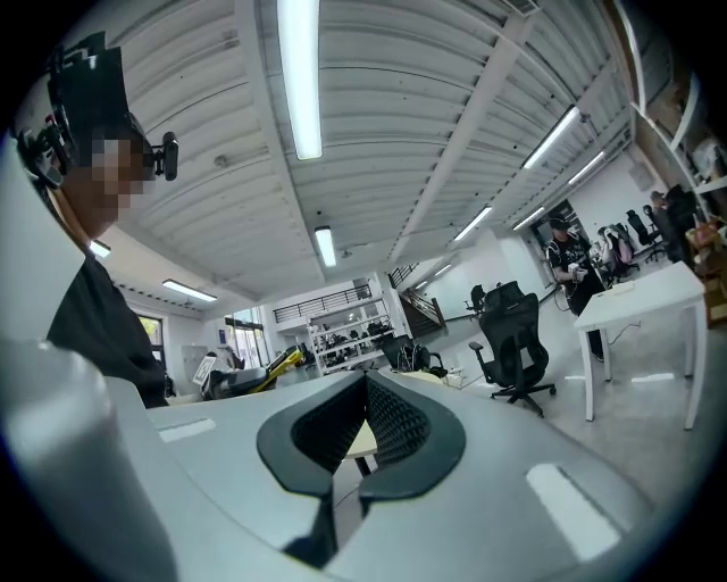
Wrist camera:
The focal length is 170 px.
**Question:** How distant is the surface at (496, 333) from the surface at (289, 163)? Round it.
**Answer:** 238 cm.

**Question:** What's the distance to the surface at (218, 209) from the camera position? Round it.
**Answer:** 151 cm.

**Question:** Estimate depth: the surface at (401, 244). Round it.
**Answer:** 387 cm.

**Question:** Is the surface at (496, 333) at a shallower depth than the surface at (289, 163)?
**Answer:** Yes.

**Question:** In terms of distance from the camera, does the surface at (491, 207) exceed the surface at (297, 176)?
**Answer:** Yes.

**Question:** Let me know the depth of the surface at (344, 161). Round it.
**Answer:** 160 cm.

